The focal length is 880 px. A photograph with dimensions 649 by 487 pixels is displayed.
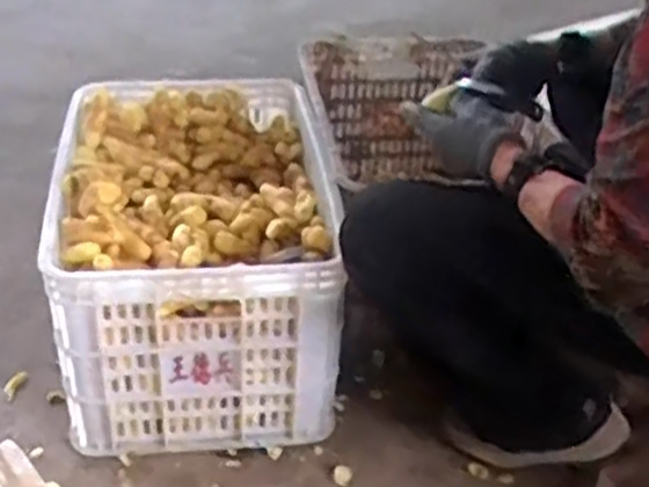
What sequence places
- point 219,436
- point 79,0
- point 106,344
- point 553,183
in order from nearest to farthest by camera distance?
1. point 553,183
2. point 106,344
3. point 219,436
4. point 79,0

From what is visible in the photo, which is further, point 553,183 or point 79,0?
point 79,0

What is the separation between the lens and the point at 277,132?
1307mm

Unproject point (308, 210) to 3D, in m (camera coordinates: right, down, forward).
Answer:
(-0.020, -0.041, 1.104)

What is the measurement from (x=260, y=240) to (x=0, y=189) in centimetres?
66.4

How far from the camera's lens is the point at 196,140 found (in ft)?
4.09

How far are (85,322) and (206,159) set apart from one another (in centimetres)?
35.6

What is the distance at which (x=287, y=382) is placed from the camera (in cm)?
107.6

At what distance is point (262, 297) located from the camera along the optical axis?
986mm

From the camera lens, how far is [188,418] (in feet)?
3.59

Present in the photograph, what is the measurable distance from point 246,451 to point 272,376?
0.391ft

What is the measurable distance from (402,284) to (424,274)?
0.03m

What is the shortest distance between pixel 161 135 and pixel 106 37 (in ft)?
2.48

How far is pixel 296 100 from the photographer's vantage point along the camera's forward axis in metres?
1.25

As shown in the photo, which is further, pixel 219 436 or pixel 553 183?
pixel 219 436

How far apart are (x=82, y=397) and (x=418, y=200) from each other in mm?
477

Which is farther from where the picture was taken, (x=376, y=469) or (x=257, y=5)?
(x=257, y=5)

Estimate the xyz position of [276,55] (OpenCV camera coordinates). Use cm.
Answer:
(-8.1, -31.5, 147.1)

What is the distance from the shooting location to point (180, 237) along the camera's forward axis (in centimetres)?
103.8

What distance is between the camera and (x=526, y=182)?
0.89m

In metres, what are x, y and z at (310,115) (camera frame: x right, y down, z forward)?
(-0.020, -0.176, 1.211)

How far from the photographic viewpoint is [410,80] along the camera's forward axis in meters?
1.32

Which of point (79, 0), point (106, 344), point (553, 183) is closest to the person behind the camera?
point (553, 183)
